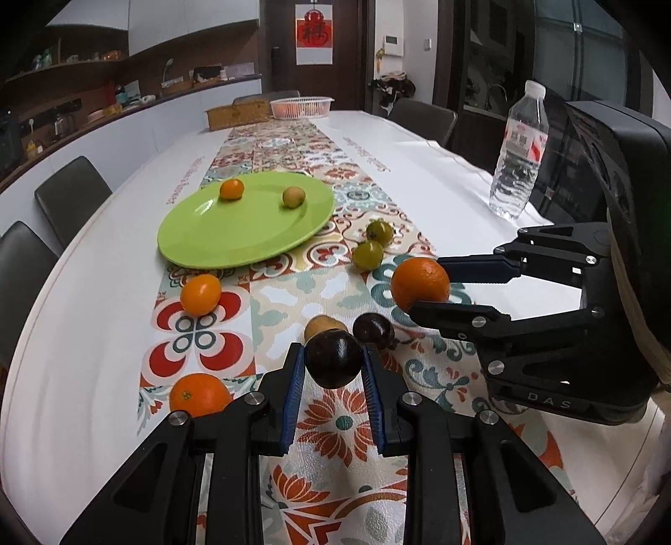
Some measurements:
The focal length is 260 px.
Measured from the camera, the small tan fruit at (x=292, y=196) is 0.296 m away.
The segment joining the small tan fruit at (x=292, y=196) and the small orange fruit at (x=232, y=189) has a length of 0.094 m.
The point at (x=193, y=250) appears at a camera distance of 0.245 m.
The distance from the desk at (x=420, y=168) to the dark plum at (x=334, y=359) is 0.461 m.
The range offset of the desk at (x=420, y=168) beyond the small orange fruit at (x=232, y=189) is 0.134 m.
Of the point at (x=323, y=63) and the dark plum at (x=334, y=359), the more distant from the viewpoint is the point at (x=323, y=63).
The direct distance between the point at (x=256, y=332) and the point at (x=142, y=342) works out to 0.108 m.
